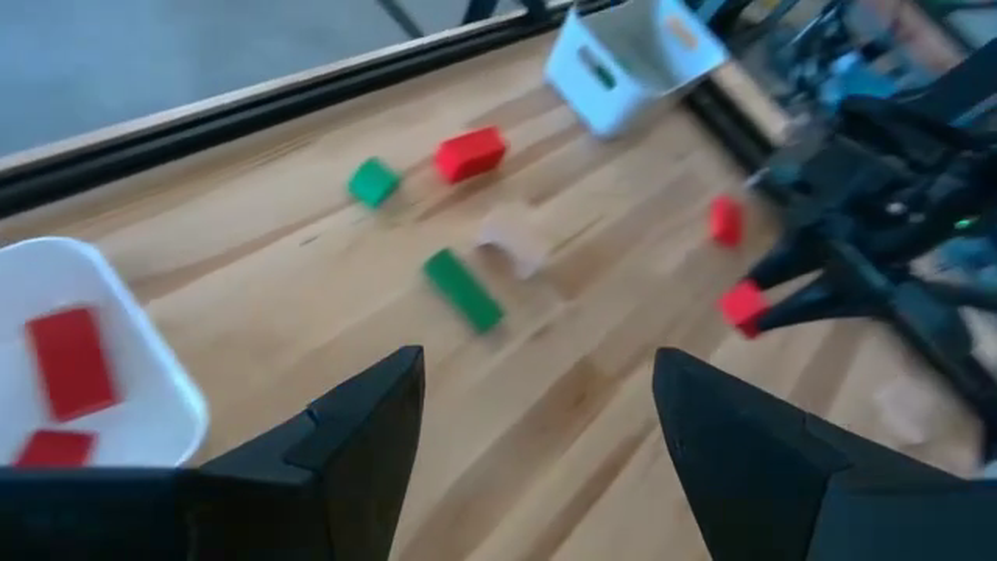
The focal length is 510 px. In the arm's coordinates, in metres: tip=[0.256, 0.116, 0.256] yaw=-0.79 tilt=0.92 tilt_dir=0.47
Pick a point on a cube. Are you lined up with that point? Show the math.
Cube: pixel (376, 181)
Spot straight below the gripper: (366, 502)
Offset right in the image ≈ -0.027 m
Offset up in the image ≈ 0.245 m
Image right, in the arm's axes = (cos(yaw), sin(yaw)) = (cos(-0.79), sin(-0.79)) = (0.704, -0.710)
Image up, in the arm's axes = (-sin(yaw), cos(yaw)) = (0.710, 0.704)
Move = offset right × image right + offset up × image up = -0.027 × (0.704, -0.710) + 0.245 × (0.710, 0.704) = (0.155, 0.192) m
Target = tip + move = (0.256, 0.116) + (0.155, 0.192) = (0.411, 0.308) m
Length of the move = √(0.155² + 0.192²) = 0.247 m
Lined up (within 0.02 m)? 0.247 ≥ 0.02, so no
